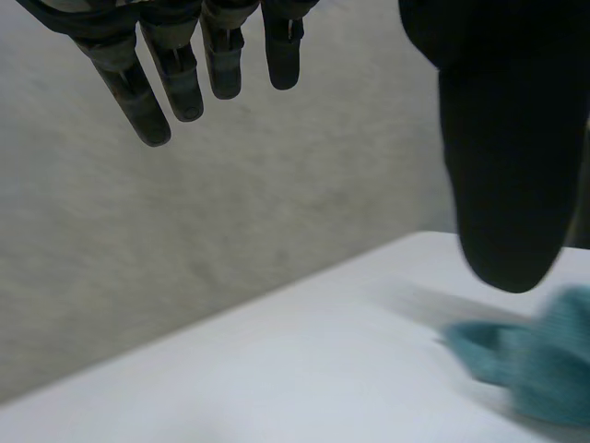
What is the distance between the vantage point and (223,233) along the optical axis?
756mm

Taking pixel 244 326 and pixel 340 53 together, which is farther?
pixel 340 53

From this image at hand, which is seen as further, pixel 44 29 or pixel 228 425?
pixel 44 29

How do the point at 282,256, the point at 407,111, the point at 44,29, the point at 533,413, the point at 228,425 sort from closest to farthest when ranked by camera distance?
the point at 533,413 → the point at 228,425 → the point at 44,29 → the point at 282,256 → the point at 407,111

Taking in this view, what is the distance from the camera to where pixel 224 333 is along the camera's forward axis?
2.106 feet

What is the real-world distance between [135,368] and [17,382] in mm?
202

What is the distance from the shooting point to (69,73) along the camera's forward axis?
1.952 feet

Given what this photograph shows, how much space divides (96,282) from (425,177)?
86.9cm

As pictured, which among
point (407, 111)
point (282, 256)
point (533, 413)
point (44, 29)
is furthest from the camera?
point (407, 111)

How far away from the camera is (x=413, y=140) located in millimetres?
1009

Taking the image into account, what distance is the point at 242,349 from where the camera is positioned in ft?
1.89

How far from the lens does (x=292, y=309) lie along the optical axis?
0.68 metres

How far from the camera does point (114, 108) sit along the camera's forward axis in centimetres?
63.3

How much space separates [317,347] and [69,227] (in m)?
0.46

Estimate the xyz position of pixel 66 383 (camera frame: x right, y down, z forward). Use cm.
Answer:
(-37.3, 25.9, 58.3)

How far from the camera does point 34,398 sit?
559 millimetres

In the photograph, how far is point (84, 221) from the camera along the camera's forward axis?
625 millimetres

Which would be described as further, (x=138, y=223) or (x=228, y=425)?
(x=138, y=223)

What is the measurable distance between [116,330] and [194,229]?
23.5 centimetres

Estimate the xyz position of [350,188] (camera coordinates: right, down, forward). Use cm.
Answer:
(13.8, -9.0, 91.5)

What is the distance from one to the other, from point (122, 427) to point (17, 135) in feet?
1.54

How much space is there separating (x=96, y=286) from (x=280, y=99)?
1.728 feet

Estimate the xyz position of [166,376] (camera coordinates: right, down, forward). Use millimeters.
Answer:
(-197, 230, 546)
